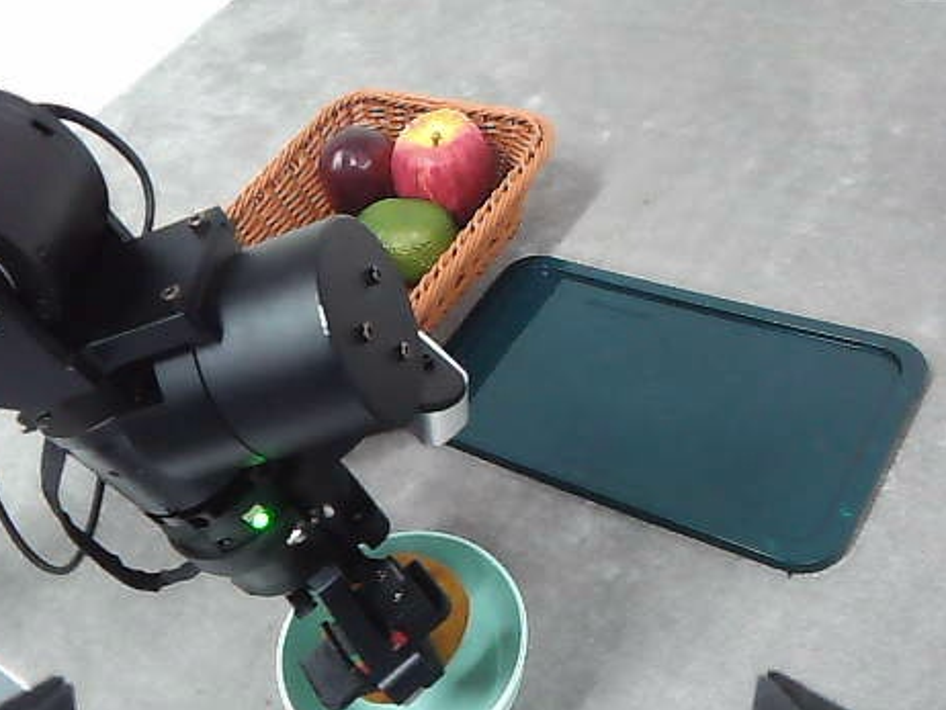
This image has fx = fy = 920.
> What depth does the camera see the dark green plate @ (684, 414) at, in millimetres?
Roughly 530 millimetres.
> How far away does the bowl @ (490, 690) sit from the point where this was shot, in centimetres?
Around 43.3 centimetres.
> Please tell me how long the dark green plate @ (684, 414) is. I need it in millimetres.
About 270 millimetres.
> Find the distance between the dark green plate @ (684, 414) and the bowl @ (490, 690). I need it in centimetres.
Close to 20.6 centimetres.
